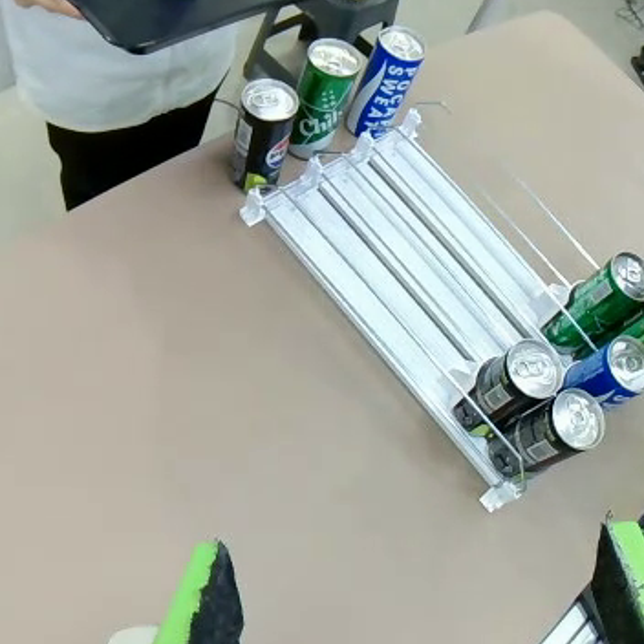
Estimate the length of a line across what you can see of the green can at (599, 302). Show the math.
Real span ~ 5.8 cm
Opposite edges: (580, 283), (623, 326)
Span in the image = sqrt((623 - 580)**2 + (326 - 283)**2) = 61 px
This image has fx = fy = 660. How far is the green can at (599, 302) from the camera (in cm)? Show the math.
Distance = focal length * real span / span in the image = 660 * 5.8 / 61 = 62.8 cm
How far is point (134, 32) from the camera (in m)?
0.515
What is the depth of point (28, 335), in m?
0.536
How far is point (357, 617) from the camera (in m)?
0.534
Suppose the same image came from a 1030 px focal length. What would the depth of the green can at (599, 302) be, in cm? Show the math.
Distance = focal length * real span / span in the image = 1030 * 5.8 / 61 = 97.9 cm
